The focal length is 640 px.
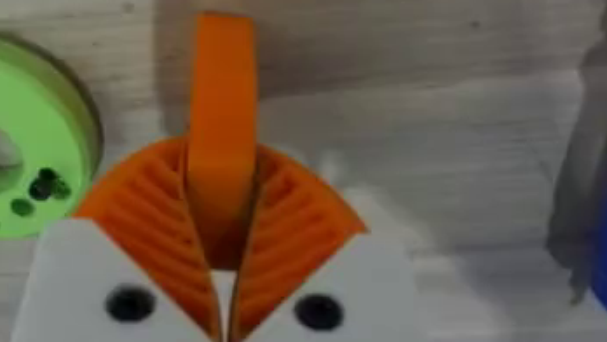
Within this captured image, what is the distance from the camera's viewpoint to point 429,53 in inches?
9.69

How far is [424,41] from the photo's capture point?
24.3 centimetres

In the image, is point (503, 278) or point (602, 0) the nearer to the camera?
point (602, 0)

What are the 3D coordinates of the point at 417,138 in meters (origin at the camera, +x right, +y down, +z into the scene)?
(0.045, -0.013, 0.267)

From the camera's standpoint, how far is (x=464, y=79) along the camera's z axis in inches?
9.98

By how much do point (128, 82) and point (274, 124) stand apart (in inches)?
2.40

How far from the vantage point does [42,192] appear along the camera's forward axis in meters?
0.241

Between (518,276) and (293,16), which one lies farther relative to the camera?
(518,276)

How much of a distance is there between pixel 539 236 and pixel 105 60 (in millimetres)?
202

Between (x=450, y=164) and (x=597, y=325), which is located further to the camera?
(x=597, y=325)

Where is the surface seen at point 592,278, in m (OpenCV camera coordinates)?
(0.119, 0.044, 0.289)

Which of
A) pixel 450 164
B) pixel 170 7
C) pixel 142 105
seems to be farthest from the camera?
pixel 450 164

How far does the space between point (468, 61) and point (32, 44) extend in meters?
0.165

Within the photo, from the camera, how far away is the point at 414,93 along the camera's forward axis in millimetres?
255

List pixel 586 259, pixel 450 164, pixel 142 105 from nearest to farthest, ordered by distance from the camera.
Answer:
pixel 142 105 < pixel 450 164 < pixel 586 259

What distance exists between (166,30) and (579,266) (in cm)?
21.3

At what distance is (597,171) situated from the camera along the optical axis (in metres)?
0.282

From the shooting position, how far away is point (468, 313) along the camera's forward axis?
0.325 m

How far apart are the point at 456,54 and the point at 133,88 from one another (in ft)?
0.405

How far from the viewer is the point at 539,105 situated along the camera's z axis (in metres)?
0.263

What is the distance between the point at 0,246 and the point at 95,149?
0.269 feet

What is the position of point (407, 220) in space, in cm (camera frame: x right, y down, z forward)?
(4.4, 2.2, 29.0)

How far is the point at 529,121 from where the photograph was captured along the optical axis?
0.266 m
